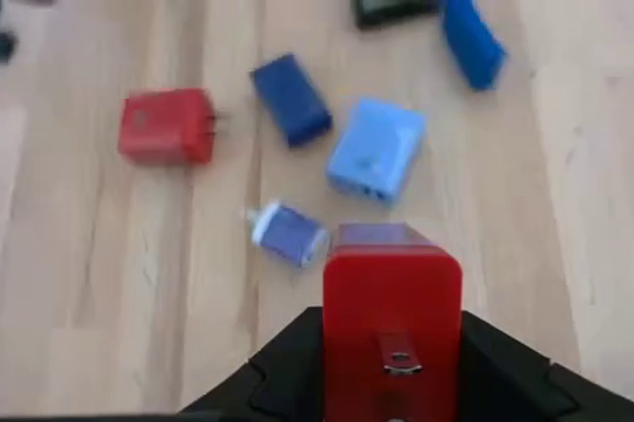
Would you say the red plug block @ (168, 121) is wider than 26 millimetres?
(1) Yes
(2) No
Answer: (1) Yes
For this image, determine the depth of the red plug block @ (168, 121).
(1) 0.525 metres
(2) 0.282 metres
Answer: (2) 0.282 metres
